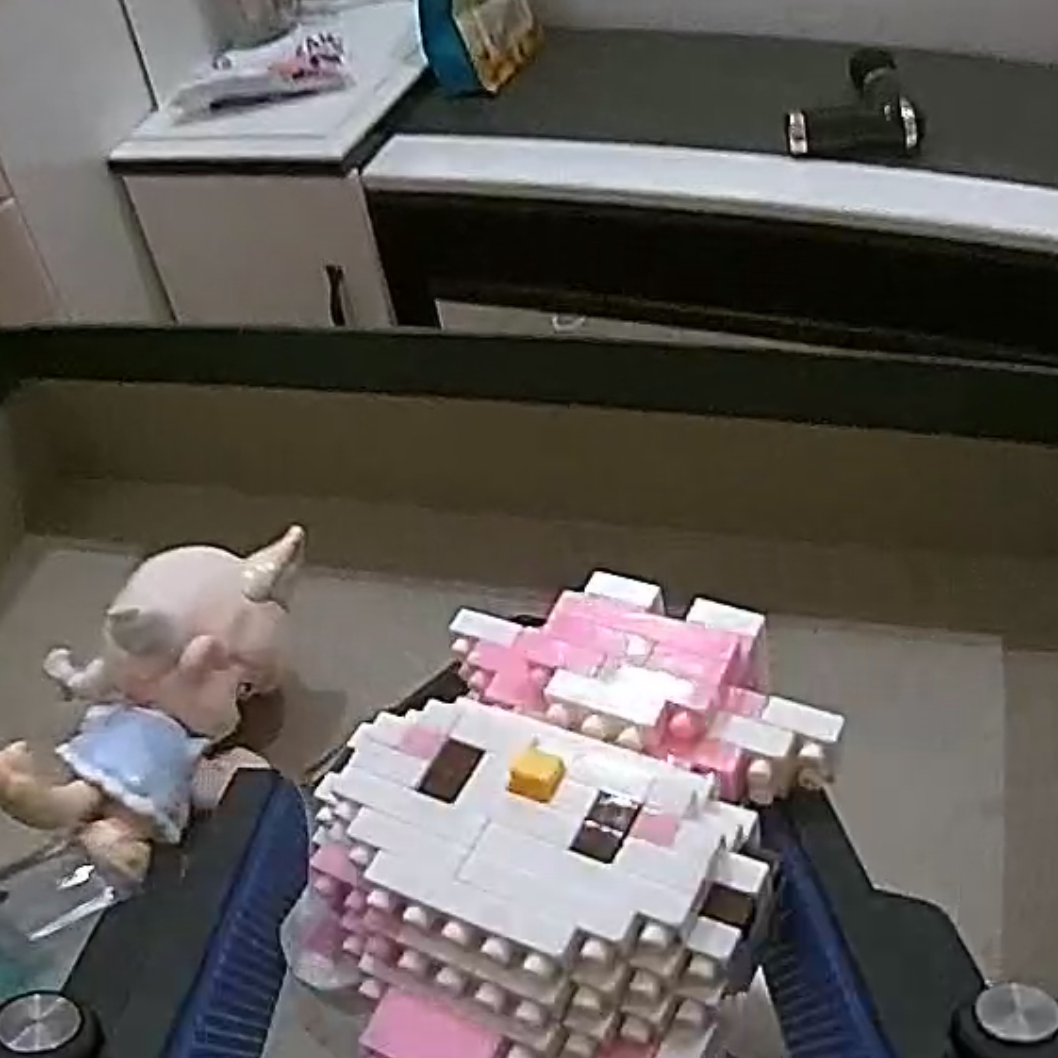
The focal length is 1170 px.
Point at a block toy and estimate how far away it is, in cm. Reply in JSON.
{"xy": [534, 855], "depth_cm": 10.1}
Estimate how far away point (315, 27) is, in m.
1.295
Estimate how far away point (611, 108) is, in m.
1.124
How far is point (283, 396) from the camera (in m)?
0.280
